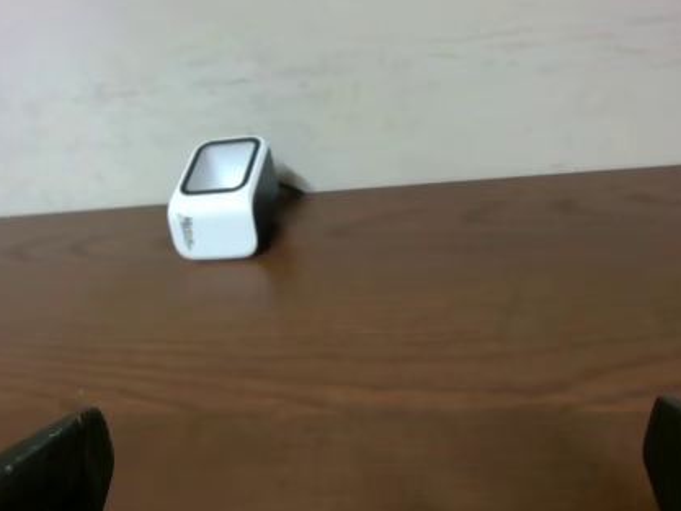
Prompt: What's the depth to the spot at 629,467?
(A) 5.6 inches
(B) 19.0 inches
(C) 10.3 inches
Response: C

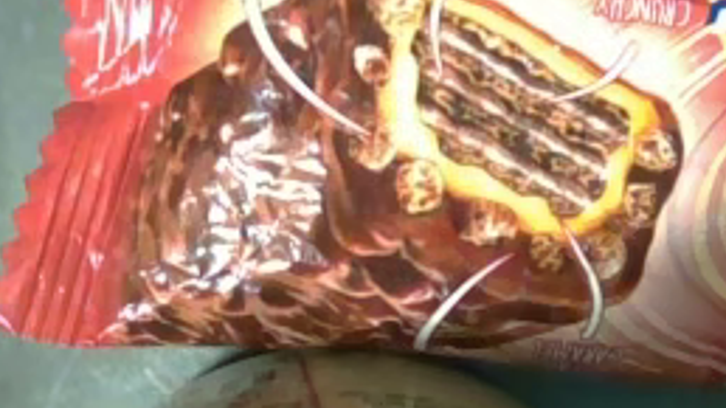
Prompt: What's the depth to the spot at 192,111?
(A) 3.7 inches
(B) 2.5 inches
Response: A

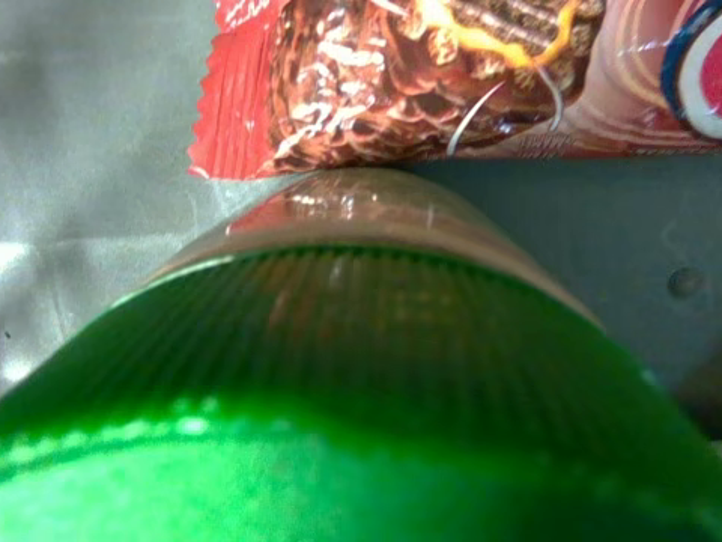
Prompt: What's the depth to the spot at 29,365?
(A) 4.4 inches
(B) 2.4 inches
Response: A

